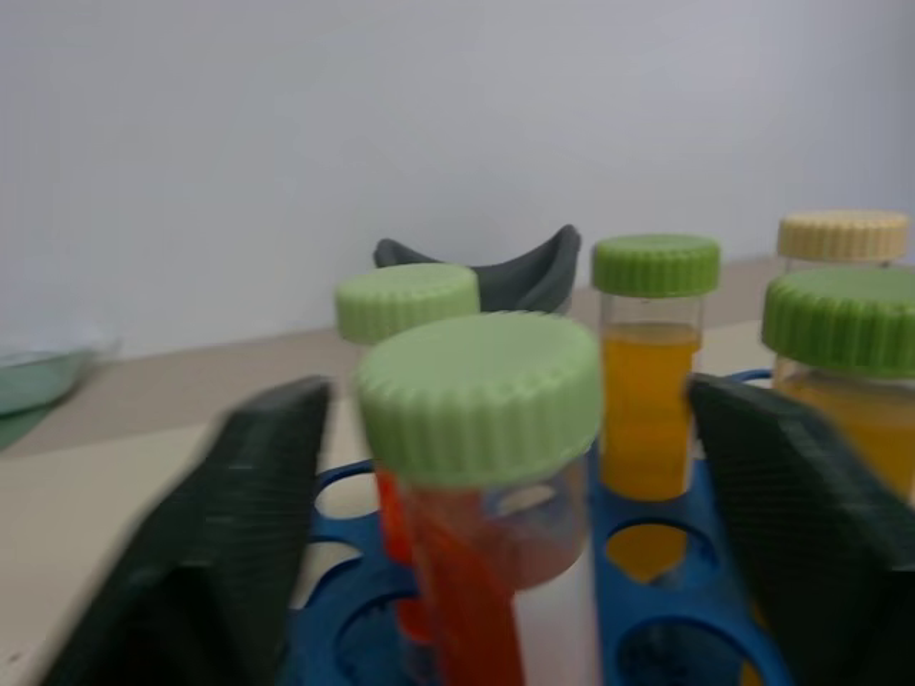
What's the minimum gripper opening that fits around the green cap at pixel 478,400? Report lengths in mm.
about 32 mm

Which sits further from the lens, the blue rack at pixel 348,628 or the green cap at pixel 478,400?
the blue rack

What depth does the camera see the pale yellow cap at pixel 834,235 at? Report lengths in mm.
about 167 mm

